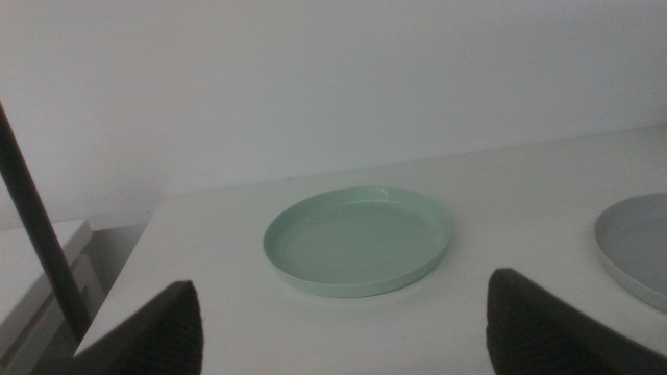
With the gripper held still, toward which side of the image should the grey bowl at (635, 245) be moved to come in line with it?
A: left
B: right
A
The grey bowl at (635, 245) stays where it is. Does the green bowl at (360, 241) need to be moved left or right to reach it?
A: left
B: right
B
